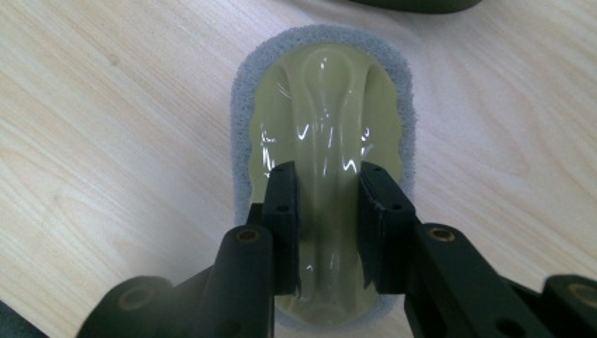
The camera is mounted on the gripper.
Would you say the spot at (x=58, y=189) sits under 400mm away from the camera? Write 1 for yes and 0 for no.
Answer:
1
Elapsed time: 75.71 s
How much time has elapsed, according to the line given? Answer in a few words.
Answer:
75.71 seconds
What's the distance to the glossy yellow-green plastic grip seen at (x=324, y=127) from the camera position? [millimetres]
Answer:
about 94mm
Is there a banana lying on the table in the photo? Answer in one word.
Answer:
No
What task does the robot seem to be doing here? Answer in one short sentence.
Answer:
It seems to be grasping a sponge scrubber by its handle.
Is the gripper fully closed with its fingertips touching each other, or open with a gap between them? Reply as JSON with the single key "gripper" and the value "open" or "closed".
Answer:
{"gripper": "open"}
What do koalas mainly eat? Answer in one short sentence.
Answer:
Koalas mainly eat eucalyptus leaves.
